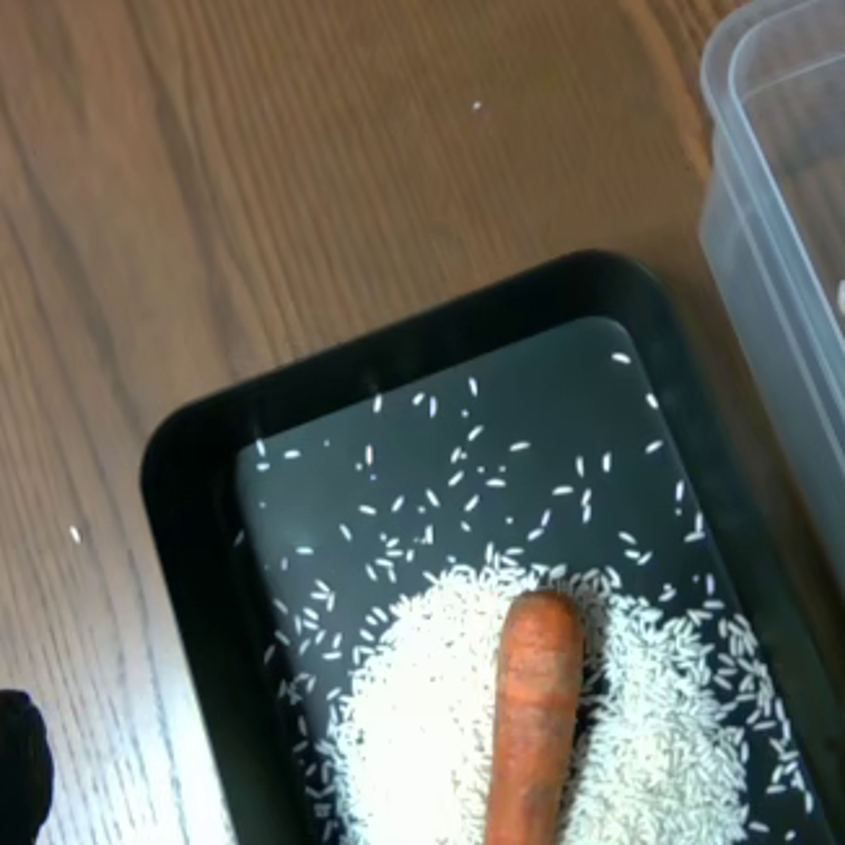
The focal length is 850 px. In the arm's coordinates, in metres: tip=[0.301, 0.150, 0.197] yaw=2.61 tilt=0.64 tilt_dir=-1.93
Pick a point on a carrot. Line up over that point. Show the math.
Carrot: at (543, 641)
Spot straight below the gripper: (504, 637)
Offset right in the picture: about 0.013 m
Offset up in the picture: about 0.000 m
Picture right, in the arm's axes = (cos(yaw), sin(yaw)) = (cos(2.61), sin(2.61)) = (-0.862, 0.507)
Picture up, in the arm's axes = (-sin(yaw), cos(yaw)) = (-0.507, -0.862)
Move = offset right * picture right + offset up * picture up = 0.013 * (-0.862, 0.507) + 0.000 * (-0.507, -0.862) = (-0.011, 0.007) m
Goal = tip + move = (0.301, 0.150) + (-0.011, 0.007) = (0.290, 0.157) m
Distance to move = sqrt((-0.011)^2 + 0.007^2) = 0.013 m
Already lined up (within 0.02 m)? 0.013 < 0.02, so yes
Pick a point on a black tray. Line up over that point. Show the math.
Black tray: at (250, 504)
Spot straight below the gripper: (504, 637)
Offset right in the picture: about -0.097 m
Offset up in the picture: about 0.046 m
Picture right, in the arm's axes = (cos(yaw), sin(yaw)) = (cos(2.61), sin(2.61)) = (-0.862, 0.507)
Picture up, in the arm's axes = (-sin(yaw), cos(yaw)) = (-0.507, -0.862)
Move = offset right * picture right + offset up * picture up = -0.097 * (-0.862, 0.507) + 0.046 * (-0.507, -0.862) = (0.060, -0.089) m
Goal = tip + move = (0.301, 0.150) + (0.060, -0.089) = (0.361, 0.061) m
Distance to move = sqrt(0.060^2 + (-0.089)^2) = 0.107 m
Already lined up (within 0.02 m)? 0.107 >= 0.02, so no
